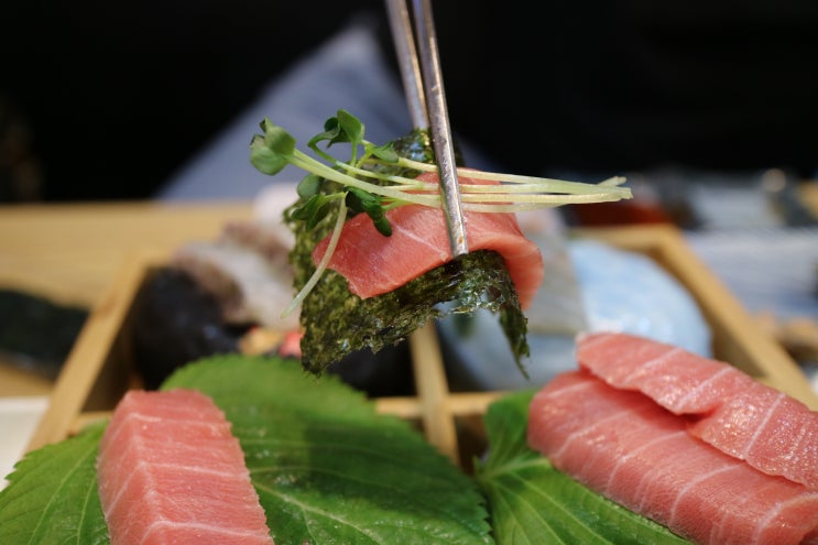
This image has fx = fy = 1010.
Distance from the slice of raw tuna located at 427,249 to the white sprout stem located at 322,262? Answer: 0.02 meters
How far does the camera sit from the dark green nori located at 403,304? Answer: 0.22 meters
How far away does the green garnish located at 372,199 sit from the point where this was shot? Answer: 0.22 meters
